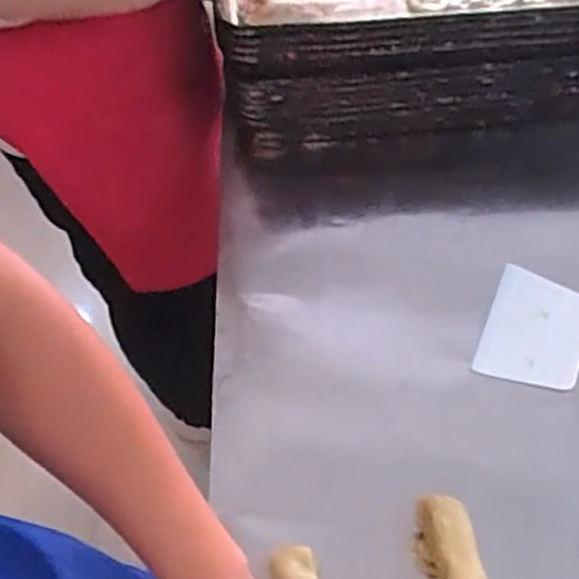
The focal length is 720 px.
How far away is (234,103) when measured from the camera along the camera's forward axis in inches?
32.44

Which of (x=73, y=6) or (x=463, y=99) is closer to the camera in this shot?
(x=73, y=6)

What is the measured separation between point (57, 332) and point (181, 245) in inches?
21.47

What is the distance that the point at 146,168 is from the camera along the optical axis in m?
0.860

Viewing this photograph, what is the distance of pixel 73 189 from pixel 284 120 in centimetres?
25.8

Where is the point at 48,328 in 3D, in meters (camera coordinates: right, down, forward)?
(-0.137, 0.023, 0.411)

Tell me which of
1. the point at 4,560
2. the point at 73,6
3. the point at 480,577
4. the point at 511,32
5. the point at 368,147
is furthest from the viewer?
the point at 368,147

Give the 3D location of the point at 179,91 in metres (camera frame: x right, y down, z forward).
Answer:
(-0.119, -0.214, 0.804)

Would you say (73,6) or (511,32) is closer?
(73,6)

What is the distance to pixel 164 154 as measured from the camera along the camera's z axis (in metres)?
0.859

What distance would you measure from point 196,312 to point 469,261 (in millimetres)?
422

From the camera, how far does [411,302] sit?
0.724 metres

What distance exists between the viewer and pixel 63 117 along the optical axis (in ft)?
2.584

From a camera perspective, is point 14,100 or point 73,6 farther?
point 14,100

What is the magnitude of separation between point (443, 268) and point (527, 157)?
0.226 meters

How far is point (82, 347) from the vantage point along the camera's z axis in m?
0.419

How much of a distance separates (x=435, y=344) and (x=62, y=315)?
0.411 m

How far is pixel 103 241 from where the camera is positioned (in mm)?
917

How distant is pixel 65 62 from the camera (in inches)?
29.10

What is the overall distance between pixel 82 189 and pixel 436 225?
41.5 centimetres

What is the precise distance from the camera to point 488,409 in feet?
2.336

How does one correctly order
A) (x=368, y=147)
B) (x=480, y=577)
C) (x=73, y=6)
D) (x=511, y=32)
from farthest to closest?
(x=368, y=147), (x=511, y=32), (x=73, y=6), (x=480, y=577)

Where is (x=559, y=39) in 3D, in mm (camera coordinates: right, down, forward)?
(275, -252, 744)
